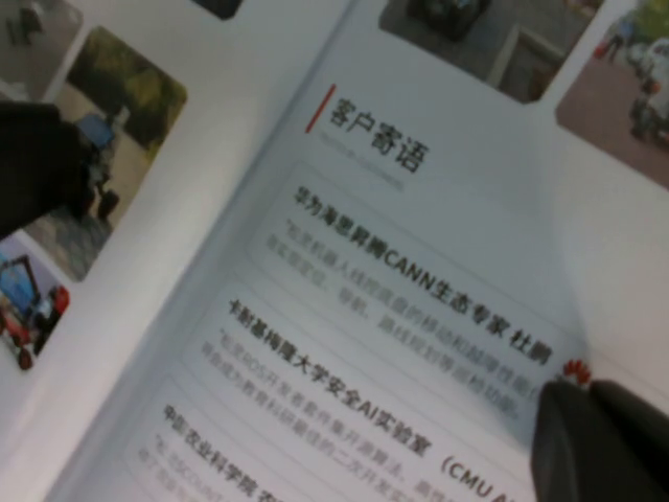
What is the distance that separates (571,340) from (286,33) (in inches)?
3.54

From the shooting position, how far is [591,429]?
0.10 meters

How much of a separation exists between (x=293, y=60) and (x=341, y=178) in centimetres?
3.0

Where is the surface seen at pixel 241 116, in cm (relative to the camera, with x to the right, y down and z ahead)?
(-2.1, -3.4, 14.7)

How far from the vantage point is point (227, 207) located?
0.15 metres

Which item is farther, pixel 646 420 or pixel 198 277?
pixel 198 277

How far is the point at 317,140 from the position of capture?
0.14 m

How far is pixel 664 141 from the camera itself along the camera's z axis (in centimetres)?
12.1

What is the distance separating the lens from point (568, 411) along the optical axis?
0.340ft

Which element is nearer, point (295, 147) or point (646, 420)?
point (646, 420)

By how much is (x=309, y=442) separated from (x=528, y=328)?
53 mm

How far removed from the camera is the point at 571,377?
0.12 m

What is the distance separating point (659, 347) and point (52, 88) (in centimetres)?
15.3

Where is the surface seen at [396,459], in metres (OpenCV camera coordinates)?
(0.014, 0.041, 0.134)

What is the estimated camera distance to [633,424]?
10.0cm

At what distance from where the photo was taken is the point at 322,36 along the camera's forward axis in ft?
0.46

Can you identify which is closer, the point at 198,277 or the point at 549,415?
the point at 549,415

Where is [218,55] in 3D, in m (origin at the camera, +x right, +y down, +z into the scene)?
(-0.026, -0.049, 0.149)

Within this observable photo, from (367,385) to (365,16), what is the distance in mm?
80

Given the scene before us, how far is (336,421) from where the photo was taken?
138mm

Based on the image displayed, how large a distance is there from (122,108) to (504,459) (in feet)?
0.39
